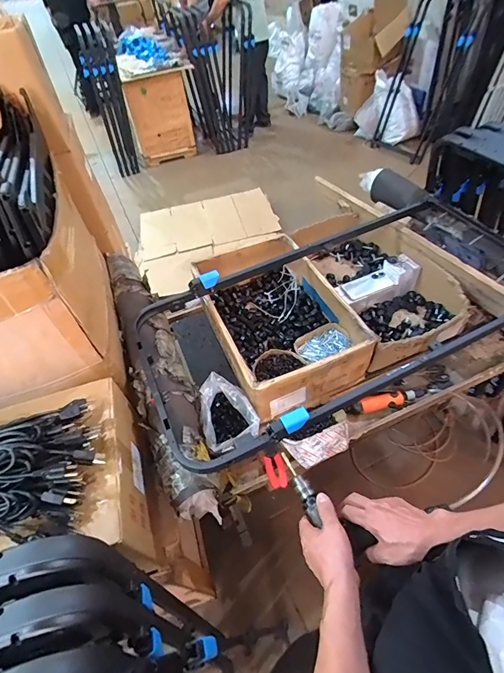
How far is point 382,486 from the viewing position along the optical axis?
1492 mm

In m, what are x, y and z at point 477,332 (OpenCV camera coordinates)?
(0.508, -0.008, 0.804)

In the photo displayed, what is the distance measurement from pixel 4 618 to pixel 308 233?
128.2 centimetres

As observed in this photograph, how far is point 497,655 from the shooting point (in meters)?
0.273

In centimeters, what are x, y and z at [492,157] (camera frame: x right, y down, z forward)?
(70.4, -52.3, 104.4)

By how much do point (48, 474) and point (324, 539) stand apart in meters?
0.457

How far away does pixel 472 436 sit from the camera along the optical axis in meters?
1.556

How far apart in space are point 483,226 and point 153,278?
1.964 m

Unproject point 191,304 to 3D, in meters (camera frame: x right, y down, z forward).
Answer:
(-0.218, -0.113, 1.283)

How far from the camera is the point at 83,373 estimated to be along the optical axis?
0.794m

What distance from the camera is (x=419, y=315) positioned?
1.146 m

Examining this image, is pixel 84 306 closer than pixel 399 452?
Yes

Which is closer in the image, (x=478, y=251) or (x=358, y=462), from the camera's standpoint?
(x=478, y=251)

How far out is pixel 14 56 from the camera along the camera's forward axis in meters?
0.811

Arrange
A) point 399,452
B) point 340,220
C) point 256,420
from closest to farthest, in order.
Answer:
point 256,420, point 340,220, point 399,452

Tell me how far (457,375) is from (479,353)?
0.104 meters

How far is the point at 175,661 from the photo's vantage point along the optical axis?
0.496 metres

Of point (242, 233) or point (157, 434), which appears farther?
point (242, 233)

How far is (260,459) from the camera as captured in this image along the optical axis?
93.6 centimetres

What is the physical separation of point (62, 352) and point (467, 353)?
1.093 meters

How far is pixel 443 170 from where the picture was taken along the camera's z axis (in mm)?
1278

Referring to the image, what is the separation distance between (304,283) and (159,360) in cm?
57.1

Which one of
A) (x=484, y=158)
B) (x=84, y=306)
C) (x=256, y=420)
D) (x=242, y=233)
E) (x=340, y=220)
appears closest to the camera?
(x=84, y=306)
